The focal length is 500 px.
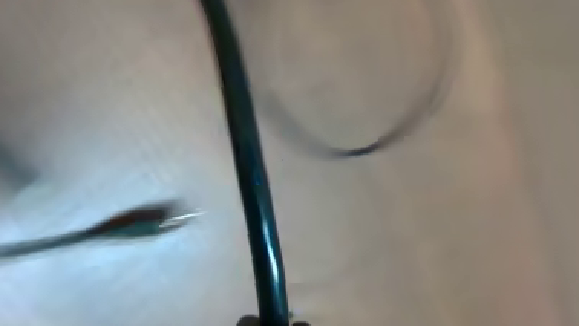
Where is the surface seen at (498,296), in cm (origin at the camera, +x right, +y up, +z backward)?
(19.5, -12.5, -46.4)

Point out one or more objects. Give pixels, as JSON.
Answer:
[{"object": "cables", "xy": [248, 167]}]

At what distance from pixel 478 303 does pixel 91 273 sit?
1.119 feet

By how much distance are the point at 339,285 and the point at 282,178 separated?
0.306 feet

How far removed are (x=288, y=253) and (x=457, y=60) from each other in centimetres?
21.3

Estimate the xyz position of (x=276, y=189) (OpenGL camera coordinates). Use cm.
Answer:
(-0.8, -1.7, -31.9)

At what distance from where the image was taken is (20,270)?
0.24 meters

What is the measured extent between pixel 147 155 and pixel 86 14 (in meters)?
0.08

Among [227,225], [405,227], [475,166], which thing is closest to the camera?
[227,225]

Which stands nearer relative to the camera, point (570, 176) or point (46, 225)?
point (46, 225)

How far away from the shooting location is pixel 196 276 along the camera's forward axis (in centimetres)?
29.3

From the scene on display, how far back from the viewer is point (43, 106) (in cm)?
24.1

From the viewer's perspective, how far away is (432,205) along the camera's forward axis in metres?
0.40

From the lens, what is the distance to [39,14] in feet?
0.78

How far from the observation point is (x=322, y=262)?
1.129 feet

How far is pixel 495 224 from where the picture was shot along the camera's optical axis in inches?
17.81

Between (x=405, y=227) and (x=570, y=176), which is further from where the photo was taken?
(x=570, y=176)

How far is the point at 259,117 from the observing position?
309 millimetres
